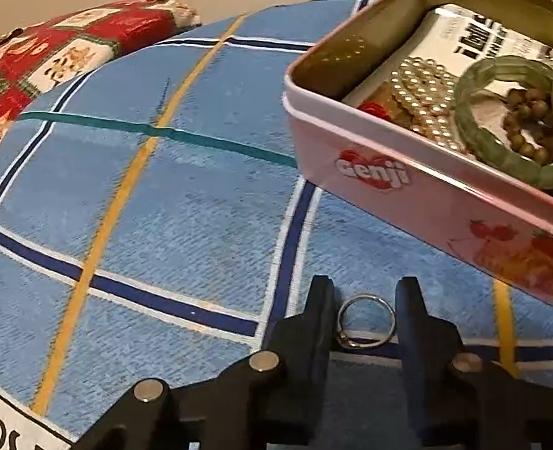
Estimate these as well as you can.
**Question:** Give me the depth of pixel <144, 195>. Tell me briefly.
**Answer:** About 15.6cm.

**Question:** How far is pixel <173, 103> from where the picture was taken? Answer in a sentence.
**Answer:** That's 18.2cm.

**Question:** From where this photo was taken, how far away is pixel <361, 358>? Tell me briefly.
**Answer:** Approximately 11.2cm.

